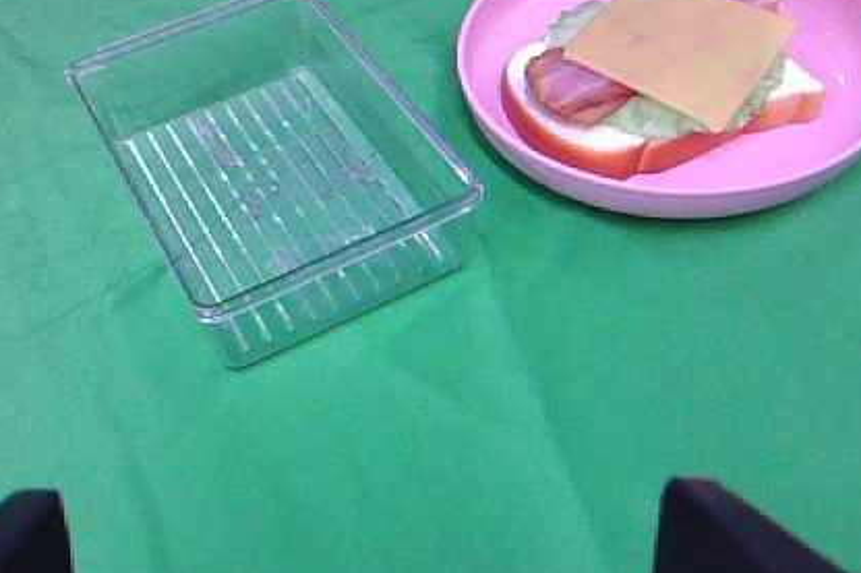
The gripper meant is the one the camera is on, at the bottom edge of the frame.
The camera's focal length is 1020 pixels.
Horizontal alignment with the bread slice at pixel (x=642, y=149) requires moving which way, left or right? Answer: The lateral correction needed for the bread slice at pixel (x=642, y=149) is to the right.
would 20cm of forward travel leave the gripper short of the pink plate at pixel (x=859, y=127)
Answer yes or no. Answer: Yes
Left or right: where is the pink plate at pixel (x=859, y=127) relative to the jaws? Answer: To center on the pink plate at pixel (x=859, y=127), the arm must translate right.
